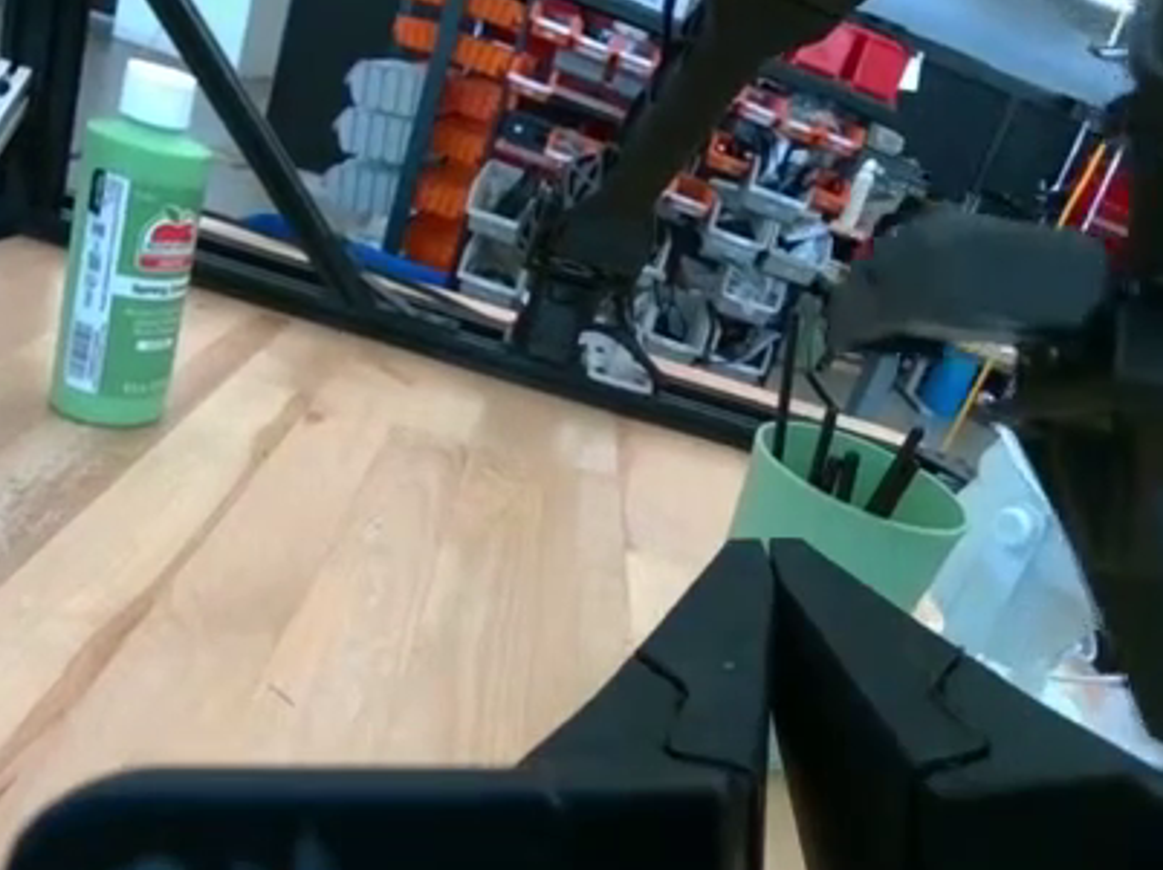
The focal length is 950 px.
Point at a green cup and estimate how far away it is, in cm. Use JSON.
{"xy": [892, 550], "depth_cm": 32.4}
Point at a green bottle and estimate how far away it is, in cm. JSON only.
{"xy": [140, 163], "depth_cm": 38.4}
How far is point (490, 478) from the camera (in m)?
0.527
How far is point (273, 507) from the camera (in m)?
0.424
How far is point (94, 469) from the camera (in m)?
0.403
